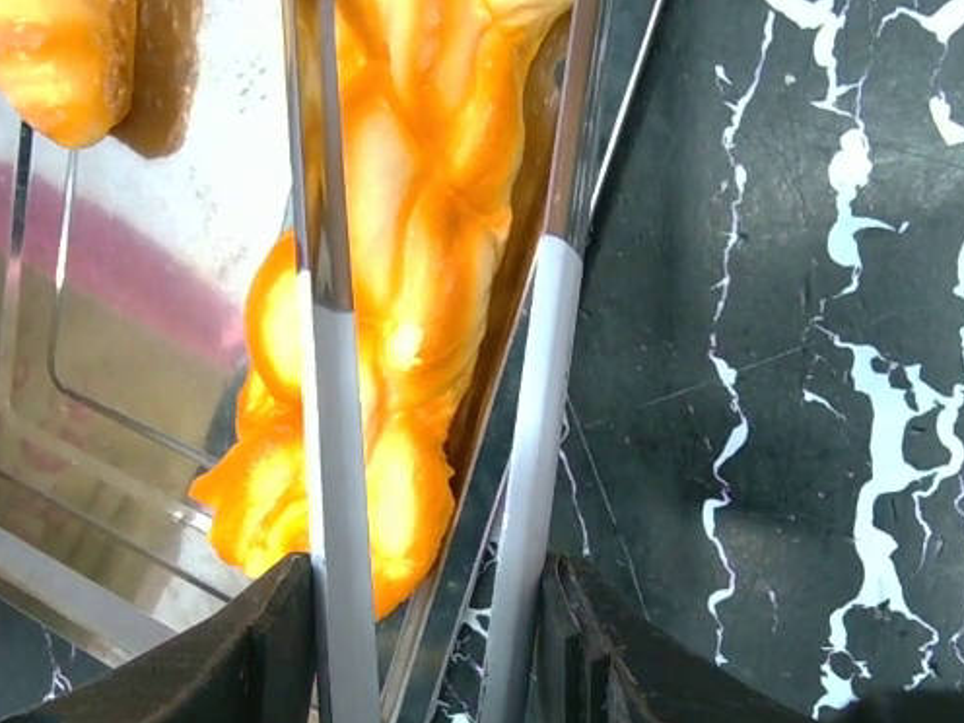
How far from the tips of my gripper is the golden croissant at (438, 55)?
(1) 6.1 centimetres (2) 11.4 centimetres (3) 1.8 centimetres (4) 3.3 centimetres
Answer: 2
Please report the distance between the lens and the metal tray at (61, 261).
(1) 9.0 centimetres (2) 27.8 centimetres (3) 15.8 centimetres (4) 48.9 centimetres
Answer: 2
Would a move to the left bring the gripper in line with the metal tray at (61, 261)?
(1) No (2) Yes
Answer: 2
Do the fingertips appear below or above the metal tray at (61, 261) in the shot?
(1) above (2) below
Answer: 2
